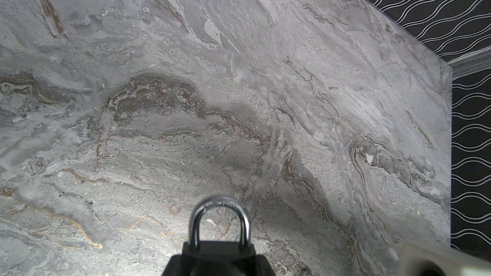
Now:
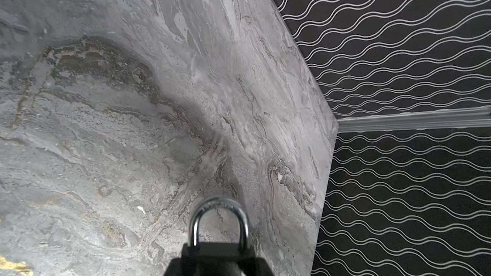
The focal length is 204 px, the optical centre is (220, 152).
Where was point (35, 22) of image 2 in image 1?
[95, 81]
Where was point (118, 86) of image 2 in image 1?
[166, 112]
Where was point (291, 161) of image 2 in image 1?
[382, 135]
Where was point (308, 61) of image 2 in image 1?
[380, 5]
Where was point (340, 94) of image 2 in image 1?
[445, 27]
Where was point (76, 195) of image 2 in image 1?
[152, 217]
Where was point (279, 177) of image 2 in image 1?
[369, 158]
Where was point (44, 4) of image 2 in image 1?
[98, 64]
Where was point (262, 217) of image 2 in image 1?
[354, 211]
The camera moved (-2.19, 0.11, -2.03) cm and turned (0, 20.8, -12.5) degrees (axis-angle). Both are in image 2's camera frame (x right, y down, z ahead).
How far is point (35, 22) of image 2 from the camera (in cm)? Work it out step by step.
Same point in image 1: (95, 81)
Lens distortion: small, but non-square pixels can throw off triangulation
Estimated depth ≈ 18.9 cm
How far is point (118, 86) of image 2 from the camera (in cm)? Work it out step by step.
Same point in image 1: (166, 112)
Lens distortion: small, but non-square pixels can throw off triangulation
Estimated depth ≈ 23.8 cm
